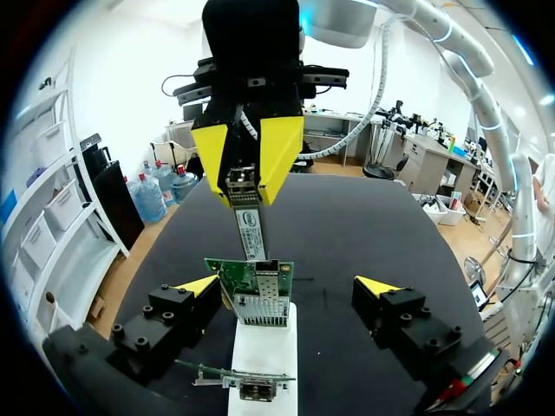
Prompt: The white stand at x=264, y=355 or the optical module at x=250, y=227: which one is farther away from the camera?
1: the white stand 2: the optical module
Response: 1

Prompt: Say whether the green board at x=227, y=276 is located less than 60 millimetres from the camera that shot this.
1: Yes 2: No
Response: 2

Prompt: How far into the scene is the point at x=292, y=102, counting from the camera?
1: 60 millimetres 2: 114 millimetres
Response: 2

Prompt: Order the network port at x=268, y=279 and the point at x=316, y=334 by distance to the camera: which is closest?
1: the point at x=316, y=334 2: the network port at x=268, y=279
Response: 2

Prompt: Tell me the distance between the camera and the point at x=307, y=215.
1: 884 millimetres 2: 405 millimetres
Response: 2

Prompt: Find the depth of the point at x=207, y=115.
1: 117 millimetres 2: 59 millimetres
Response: 1

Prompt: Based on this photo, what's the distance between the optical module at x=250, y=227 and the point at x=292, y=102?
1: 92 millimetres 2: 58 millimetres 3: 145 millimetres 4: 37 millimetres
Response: 1

